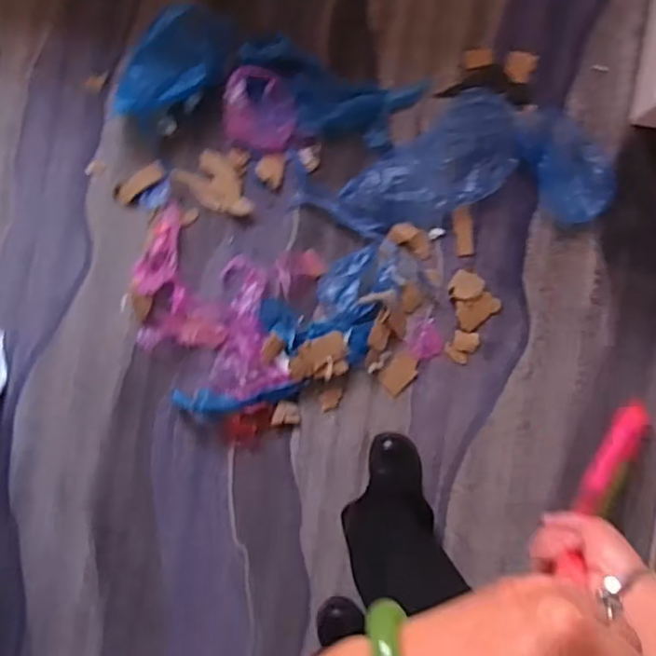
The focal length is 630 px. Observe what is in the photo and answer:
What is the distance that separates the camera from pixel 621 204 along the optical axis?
1.18 metres

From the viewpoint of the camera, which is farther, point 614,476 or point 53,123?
point 53,123

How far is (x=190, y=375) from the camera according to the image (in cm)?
124.4

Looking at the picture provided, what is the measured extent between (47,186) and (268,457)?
706 millimetres

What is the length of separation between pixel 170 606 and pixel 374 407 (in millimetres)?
550

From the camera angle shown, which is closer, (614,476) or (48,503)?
(614,476)

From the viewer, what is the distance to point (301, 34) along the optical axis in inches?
49.54

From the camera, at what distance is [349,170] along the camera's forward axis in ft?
4.00

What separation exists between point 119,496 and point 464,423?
2.294ft

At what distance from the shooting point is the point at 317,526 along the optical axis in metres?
1.23

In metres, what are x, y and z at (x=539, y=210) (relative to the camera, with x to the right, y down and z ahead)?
(0.397, -0.222, 1.184)

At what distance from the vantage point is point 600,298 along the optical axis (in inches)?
46.80

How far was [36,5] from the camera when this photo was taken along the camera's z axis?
1.27m

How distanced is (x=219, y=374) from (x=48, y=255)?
16.79 inches

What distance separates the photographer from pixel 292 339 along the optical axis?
1212 mm

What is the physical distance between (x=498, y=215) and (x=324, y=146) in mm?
358

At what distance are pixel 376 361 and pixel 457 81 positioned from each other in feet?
1.85

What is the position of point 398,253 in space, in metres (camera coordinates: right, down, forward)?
(0.136, -0.143, 1.211)

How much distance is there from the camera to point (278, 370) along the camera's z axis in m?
1.22

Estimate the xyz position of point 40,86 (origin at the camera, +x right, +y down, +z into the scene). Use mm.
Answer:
(-585, -492, 1280)
